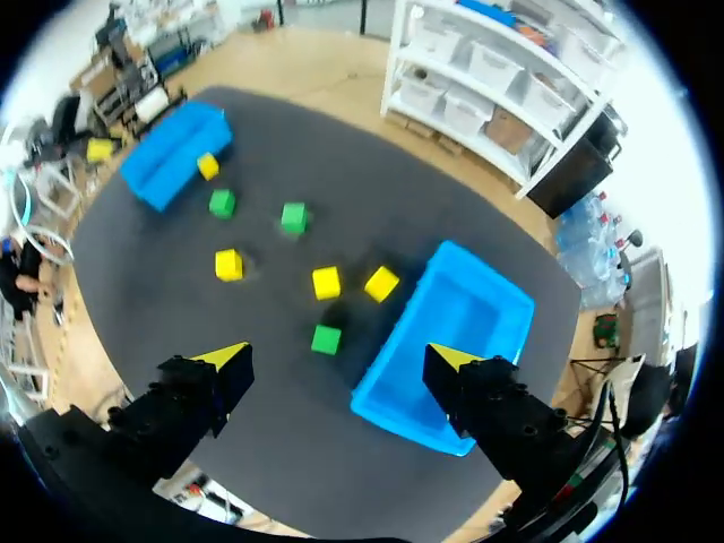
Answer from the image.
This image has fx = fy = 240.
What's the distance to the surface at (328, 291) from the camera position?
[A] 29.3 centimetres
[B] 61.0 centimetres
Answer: [A]
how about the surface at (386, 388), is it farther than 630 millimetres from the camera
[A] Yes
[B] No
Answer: [B]
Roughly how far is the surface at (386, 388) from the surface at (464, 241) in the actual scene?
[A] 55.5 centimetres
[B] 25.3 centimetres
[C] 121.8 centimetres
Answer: [B]
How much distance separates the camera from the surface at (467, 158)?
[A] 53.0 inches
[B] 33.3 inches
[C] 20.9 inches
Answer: [A]
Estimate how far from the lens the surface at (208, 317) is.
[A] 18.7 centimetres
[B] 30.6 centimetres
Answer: [B]
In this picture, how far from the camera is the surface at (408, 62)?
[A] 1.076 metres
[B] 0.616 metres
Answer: [A]
